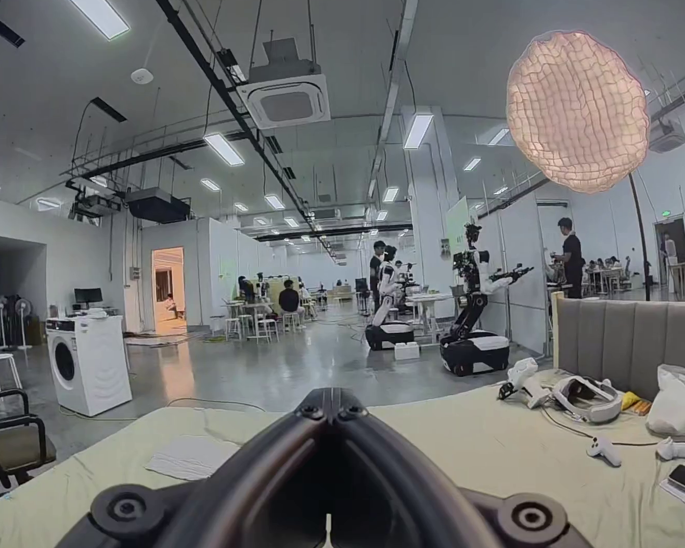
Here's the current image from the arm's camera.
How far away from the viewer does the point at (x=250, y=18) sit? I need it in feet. That's 10.8 ft.
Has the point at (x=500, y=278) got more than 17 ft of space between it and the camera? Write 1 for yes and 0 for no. 0
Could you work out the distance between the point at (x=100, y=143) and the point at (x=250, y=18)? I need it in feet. Best guess: 17.5 ft.
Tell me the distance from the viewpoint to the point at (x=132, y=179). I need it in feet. It's 20.3 ft away.
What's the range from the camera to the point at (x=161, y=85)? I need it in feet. About 14.3 ft.
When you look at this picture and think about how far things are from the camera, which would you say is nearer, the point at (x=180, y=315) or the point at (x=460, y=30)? That would be the point at (x=460, y=30).
